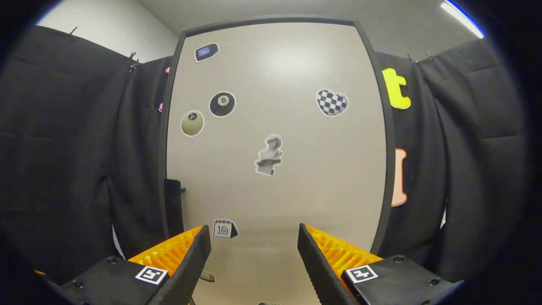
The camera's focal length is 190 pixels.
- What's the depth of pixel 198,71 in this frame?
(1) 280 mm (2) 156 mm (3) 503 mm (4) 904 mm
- 1
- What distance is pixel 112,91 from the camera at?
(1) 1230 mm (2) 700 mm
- 2
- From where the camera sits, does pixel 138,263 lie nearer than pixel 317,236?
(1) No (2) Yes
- 2
